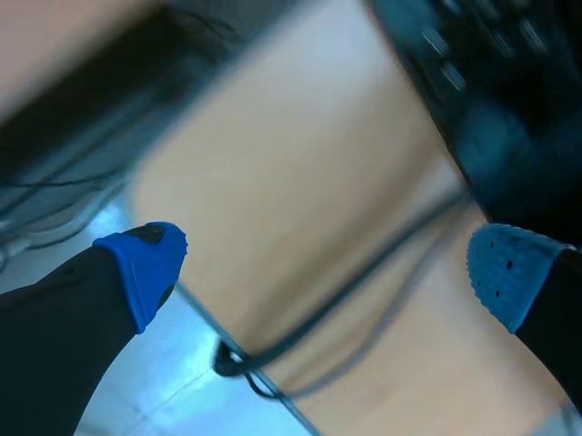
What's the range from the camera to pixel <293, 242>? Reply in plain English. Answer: As far as I can tell, pixel <293, 242> is 28.8cm from the camera.
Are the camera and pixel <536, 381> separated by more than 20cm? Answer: yes
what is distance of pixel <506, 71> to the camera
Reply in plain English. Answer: Measured from the camera, pixel <506, 71> is 27.8cm away.
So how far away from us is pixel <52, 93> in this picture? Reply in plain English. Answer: Pixel <52, 93> lies at roughly 27.4cm from the camera.
